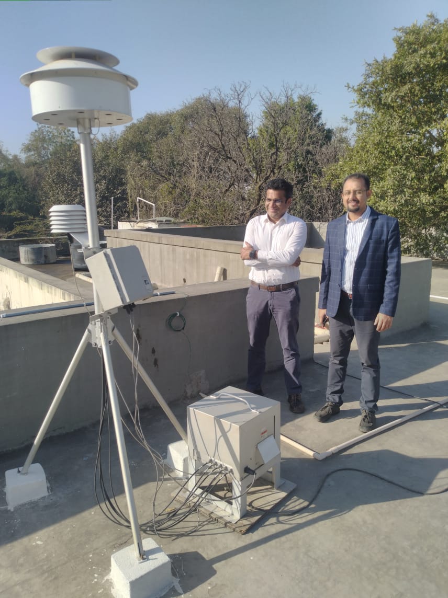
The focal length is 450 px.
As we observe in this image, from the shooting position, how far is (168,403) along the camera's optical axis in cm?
355

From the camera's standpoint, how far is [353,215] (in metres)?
3.19

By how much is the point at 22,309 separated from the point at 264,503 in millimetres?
2048

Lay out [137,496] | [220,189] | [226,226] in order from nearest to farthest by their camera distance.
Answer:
[137,496], [226,226], [220,189]

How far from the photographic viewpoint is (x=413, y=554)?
205cm

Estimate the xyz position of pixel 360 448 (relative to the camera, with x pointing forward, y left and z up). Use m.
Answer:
(2.98, -0.89, -0.98)

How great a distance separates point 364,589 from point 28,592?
4.49 feet

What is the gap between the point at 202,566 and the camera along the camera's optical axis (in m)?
2.00

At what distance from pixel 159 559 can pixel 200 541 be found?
1.05ft

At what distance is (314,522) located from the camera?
229 centimetres

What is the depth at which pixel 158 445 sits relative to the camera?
9.91ft

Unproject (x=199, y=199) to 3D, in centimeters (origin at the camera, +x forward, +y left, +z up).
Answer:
(1546, 83, 337)

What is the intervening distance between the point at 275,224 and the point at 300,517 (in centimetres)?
205

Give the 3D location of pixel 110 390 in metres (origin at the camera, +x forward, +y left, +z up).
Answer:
(2.04, 0.51, -0.41)

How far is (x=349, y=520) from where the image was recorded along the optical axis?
229 centimetres

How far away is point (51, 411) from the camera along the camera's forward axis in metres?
2.35

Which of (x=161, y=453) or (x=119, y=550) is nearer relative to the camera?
(x=119, y=550)

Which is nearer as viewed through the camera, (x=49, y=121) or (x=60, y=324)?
(x=49, y=121)

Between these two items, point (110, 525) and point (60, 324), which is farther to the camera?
point (60, 324)

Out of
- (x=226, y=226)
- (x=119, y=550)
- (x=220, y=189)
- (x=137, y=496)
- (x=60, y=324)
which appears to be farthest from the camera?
(x=220, y=189)

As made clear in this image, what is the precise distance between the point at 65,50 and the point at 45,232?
18.5 metres

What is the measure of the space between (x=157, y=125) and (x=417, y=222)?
27402 millimetres

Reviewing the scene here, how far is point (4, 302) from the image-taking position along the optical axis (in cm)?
855
